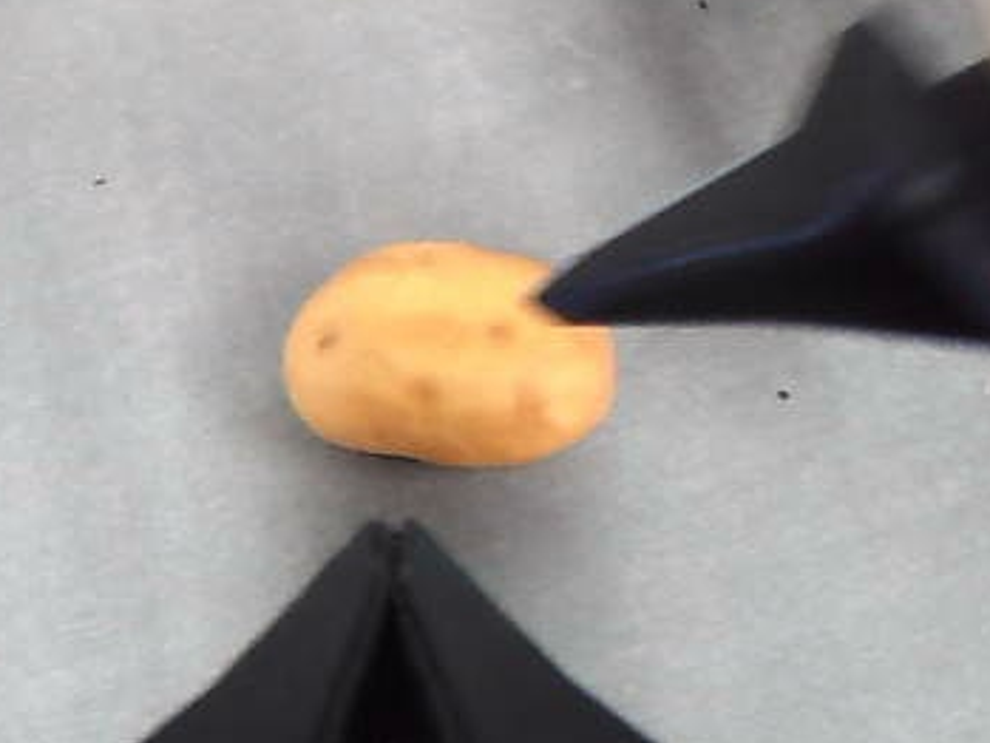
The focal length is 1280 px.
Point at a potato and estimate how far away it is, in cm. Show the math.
Location: (421, 353)
Edges: (285, 353), (614, 353)
Apparent span = 614 - 285 = 329 px
Physical span ≈ 8.7 cm
Distance from the camera = focal length · physical span / apparent span = 1280 · 8.7 / 329 = 33.8 cm
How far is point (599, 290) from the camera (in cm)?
22.0
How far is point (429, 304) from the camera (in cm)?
32.4
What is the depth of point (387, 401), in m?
0.33
